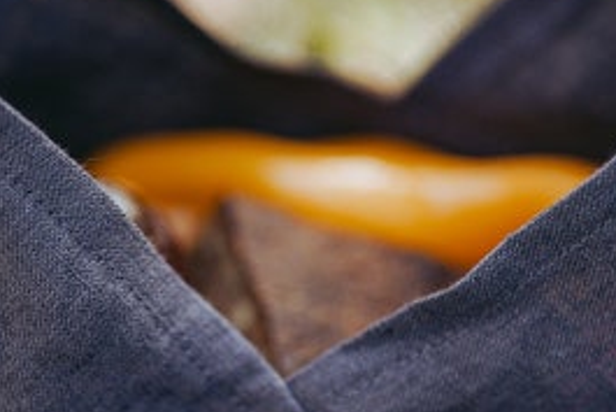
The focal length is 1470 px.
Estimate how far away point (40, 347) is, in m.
0.21
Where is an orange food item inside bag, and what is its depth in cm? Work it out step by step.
Pixel: (347, 187)
Edges: (87, 164), (579, 182)
Apparent size = sqrt((579 - 87)^2 + (182 - 164)^2) = 492 px
Physical size ≈ 9.6 cm
Distance = focal length * physical size / apparent size = 1470 * 9.6 / 492 = 28.7 cm
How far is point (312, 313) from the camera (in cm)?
25.1
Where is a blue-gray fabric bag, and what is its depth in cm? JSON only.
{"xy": [486, 364], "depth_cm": 21.2}
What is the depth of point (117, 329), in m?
0.21
